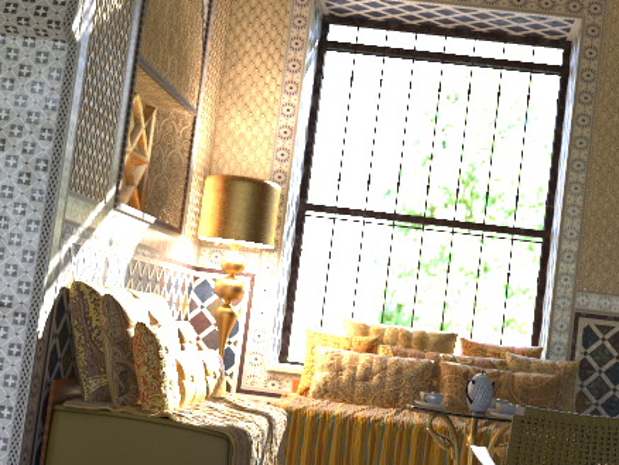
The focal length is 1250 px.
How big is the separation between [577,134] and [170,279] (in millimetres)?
4405

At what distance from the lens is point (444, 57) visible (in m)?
13.9

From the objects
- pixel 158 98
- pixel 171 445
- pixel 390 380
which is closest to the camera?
pixel 171 445

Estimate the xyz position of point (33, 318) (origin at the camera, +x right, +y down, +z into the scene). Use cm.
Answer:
(-174, 54, 801)

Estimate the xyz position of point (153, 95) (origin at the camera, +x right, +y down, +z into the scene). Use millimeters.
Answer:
(-1364, -1201, 11039)

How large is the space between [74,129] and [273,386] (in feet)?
16.9

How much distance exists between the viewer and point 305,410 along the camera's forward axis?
1153 cm

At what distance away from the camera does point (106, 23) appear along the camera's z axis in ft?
29.0

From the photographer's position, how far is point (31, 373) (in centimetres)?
800

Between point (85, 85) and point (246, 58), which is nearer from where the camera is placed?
point (85, 85)

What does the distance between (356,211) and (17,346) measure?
21.0ft

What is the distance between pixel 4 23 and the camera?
809cm

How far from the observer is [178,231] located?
1186cm

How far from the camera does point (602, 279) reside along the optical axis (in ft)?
41.4

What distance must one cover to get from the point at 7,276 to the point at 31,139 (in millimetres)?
891

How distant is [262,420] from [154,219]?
2.20 m

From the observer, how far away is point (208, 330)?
42.6ft

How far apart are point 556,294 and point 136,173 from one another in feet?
14.6

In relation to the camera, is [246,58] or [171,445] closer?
[171,445]

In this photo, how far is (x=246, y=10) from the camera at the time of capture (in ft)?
43.4

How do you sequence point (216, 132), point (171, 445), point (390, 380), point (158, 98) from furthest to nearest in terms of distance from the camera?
point (216, 132) → point (390, 380) → point (158, 98) → point (171, 445)

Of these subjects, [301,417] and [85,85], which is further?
[301,417]

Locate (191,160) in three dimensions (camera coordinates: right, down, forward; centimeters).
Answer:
(-113, -69, 1205)
